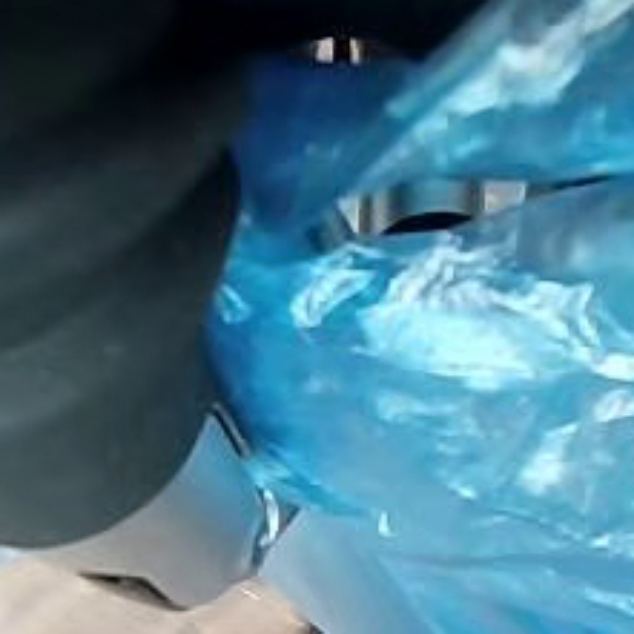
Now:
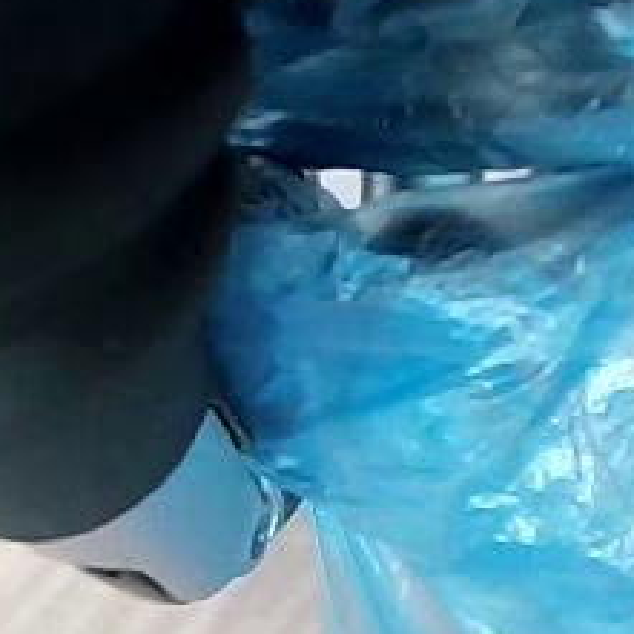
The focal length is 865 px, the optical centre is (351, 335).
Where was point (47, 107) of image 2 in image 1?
on the gripper
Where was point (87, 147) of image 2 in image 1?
on the gripper
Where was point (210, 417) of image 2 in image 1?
on the gripper
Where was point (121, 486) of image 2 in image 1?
on the gripper
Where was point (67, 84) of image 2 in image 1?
on the gripper
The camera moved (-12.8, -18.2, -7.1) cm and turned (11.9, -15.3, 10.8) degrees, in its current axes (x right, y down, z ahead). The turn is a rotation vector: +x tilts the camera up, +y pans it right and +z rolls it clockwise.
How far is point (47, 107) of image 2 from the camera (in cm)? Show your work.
Match in image 1: it moves with the camera, so can't triangulate
Estimated depth ≈ 5.2 cm
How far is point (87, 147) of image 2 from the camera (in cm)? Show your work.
Match in image 1: it moves with the camera, so can't triangulate
Estimated depth ≈ 5.5 cm
